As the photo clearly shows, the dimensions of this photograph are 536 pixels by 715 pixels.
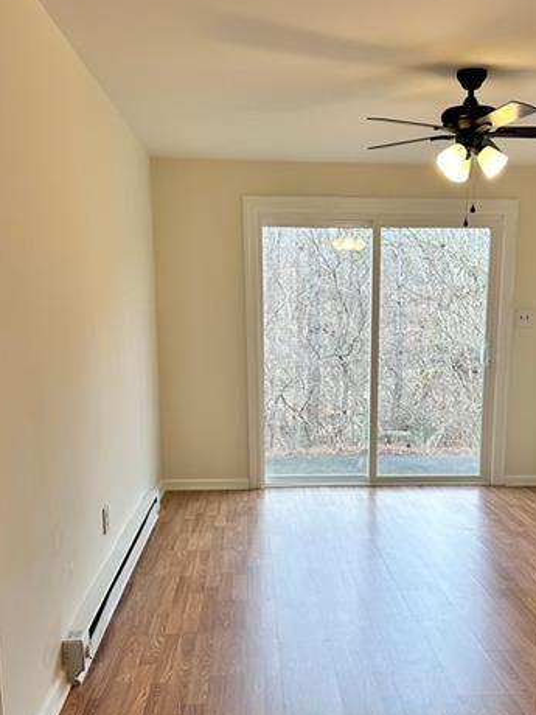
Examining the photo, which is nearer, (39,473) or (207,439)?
(39,473)

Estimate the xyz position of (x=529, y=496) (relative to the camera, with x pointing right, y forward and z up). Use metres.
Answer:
(2.01, 5.00, -1.07)

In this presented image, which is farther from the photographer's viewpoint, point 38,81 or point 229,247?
point 229,247

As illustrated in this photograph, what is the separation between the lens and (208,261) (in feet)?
17.3

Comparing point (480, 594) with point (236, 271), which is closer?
point (480, 594)

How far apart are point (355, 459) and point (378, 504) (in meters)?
0.63

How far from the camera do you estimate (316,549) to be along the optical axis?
3891 millimetres

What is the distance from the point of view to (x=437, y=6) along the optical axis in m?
2.52

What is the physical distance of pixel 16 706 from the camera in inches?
77.5

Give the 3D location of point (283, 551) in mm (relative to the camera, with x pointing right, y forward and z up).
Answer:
(90, 3877, -1138)

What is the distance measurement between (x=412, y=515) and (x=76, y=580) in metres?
2.52

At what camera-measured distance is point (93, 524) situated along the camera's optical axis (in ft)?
10.1

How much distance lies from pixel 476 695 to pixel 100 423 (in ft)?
6.81

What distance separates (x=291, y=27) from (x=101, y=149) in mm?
1260

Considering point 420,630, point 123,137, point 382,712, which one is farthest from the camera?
point 123,137

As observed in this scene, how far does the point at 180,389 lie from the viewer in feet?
17.5

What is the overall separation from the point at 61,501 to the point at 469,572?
2.17 m

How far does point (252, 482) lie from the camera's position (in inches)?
211

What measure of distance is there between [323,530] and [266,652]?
1596mm

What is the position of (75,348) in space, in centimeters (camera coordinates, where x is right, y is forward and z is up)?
(-80, 293, 2)

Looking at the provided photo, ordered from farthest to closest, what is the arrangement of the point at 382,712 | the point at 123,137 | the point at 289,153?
the point at 289,153 → the point at 123,137 → the point at 382,712

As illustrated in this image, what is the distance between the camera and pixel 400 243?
17.4 ft

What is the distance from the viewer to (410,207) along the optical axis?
17.2 ft
